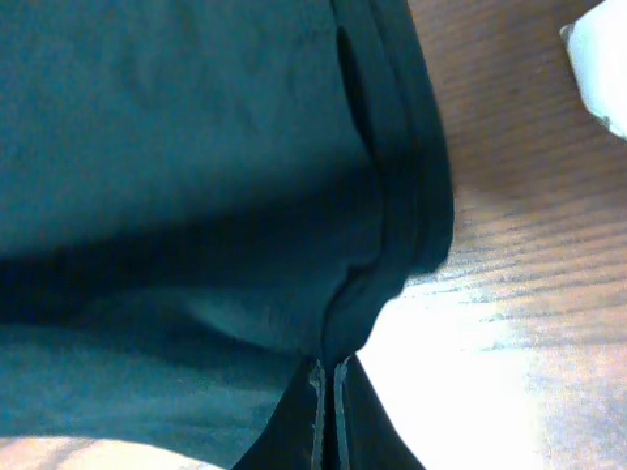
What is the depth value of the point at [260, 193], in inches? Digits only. 7.6
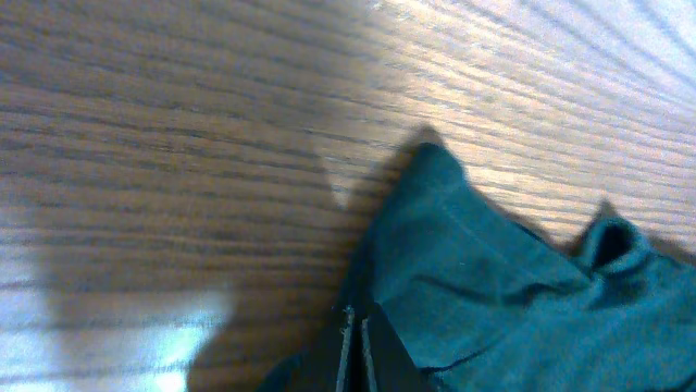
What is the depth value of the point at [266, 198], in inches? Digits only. 4.1
